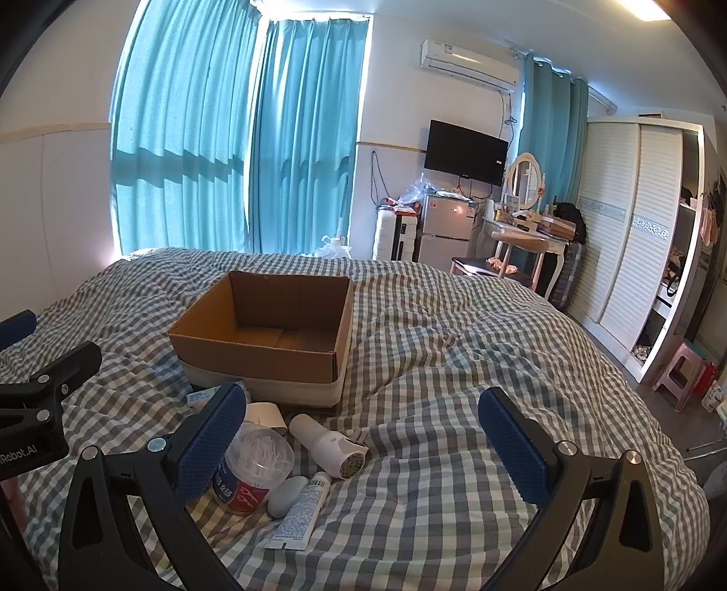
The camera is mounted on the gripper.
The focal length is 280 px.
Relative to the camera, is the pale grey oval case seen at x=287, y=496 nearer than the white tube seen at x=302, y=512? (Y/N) N
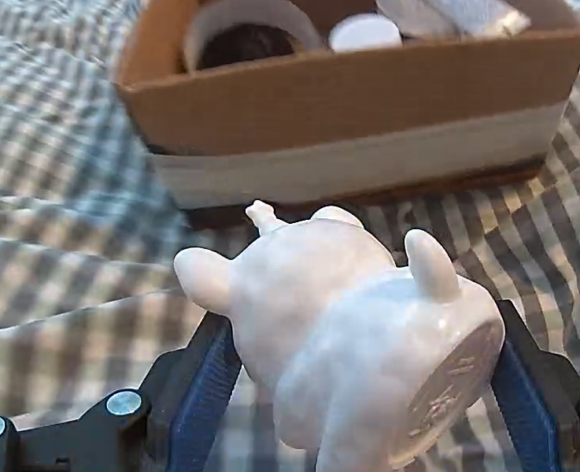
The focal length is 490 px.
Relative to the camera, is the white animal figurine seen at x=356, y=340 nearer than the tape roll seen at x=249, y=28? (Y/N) Y
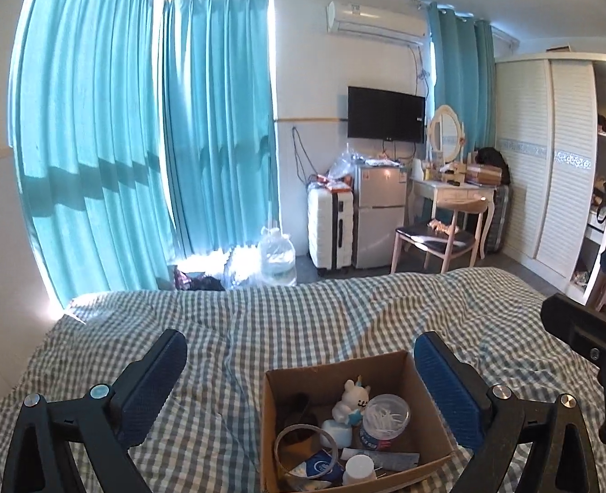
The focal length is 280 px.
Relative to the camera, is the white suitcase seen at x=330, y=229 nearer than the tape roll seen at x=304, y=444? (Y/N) N
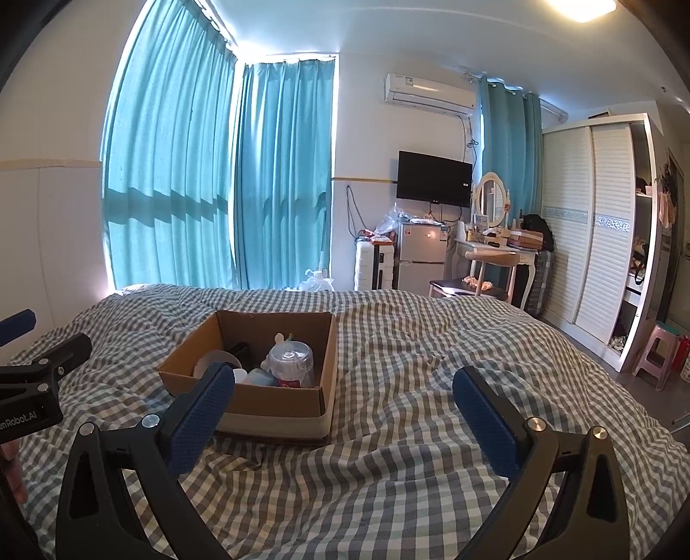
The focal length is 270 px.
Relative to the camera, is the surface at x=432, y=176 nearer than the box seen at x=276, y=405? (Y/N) N
